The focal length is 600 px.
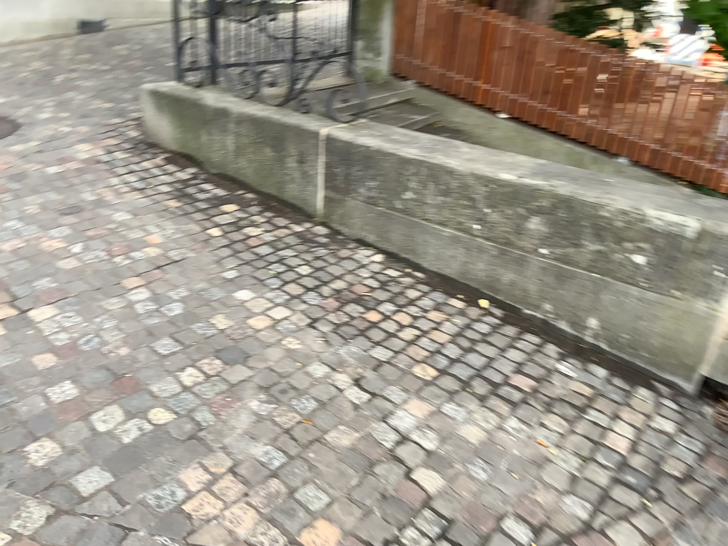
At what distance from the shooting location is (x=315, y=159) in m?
3.41

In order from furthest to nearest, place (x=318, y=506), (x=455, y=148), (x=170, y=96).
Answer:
(x=170, y=96)
(x=455, y=148)
(x=318, y=506)

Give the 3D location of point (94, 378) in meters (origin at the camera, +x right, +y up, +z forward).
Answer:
(-0.93, -0.37, 2.12)

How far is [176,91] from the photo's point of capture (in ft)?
13.3

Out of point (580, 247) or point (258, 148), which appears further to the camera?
point (258, 148)

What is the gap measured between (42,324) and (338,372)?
1.15 m

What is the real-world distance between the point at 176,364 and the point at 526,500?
1313 millimetres

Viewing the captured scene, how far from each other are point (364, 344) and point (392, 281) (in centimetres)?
61

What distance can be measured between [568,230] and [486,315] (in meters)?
0.56

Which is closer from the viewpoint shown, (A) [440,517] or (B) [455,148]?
(A) [440,517]

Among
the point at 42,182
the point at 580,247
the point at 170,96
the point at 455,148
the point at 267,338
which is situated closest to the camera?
the point at 267,338

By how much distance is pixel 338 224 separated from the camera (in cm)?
346

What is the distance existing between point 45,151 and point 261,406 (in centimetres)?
279

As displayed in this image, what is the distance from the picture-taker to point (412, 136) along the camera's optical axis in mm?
3279

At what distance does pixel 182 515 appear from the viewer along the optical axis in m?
1.66

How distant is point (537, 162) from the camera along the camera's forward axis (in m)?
2.97

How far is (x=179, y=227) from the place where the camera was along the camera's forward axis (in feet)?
10.8

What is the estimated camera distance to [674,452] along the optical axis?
87.2 inches

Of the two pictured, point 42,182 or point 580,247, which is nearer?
point 580,247

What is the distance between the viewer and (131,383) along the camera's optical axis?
2.12m

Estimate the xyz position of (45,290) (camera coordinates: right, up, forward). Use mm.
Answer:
(-1307, -70, 2520)

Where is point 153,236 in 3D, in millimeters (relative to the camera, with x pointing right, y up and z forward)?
(-1073, 196, 3160)

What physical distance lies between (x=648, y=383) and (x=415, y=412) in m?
1.10
